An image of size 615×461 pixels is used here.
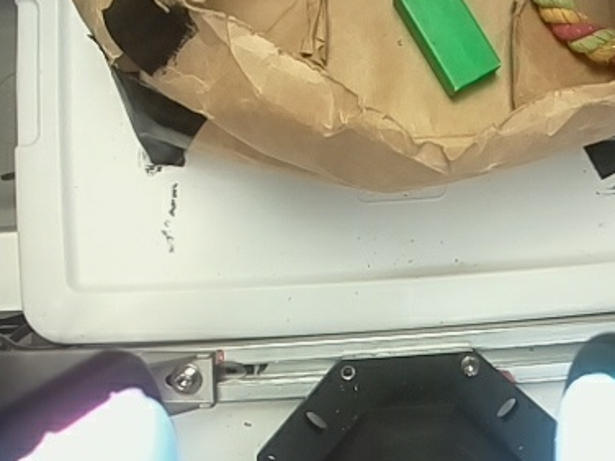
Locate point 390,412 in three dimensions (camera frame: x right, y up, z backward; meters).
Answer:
(0.038, -0.084, -0.251)

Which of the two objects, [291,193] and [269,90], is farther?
[291,193]

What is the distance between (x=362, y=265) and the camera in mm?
282

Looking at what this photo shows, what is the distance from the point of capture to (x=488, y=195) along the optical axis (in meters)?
0.276

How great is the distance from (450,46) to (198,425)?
0.239 metres

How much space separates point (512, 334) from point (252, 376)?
0.136 metres

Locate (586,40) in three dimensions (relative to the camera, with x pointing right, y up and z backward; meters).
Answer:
(0.141, 0.096, -0.255)

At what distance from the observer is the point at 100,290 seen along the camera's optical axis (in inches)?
11.64

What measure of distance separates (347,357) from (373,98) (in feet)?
0.444

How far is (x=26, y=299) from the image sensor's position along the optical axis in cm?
29.9

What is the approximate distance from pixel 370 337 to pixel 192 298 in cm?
9.5

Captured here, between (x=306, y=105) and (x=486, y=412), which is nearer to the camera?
(x=306, y=105)

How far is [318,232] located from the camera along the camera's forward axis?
0.284 metres

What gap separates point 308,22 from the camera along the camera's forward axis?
0.279m

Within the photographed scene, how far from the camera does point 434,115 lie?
27.9 cm

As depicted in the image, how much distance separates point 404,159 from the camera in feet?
0.511

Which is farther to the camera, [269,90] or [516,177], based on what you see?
[516,177]

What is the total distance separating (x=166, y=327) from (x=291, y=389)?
0.073 metres

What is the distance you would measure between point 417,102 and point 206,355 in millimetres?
173

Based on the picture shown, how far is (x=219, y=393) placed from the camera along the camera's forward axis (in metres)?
0.290

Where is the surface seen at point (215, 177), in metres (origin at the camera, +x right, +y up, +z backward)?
(-0.049, 0.028, -0.289)
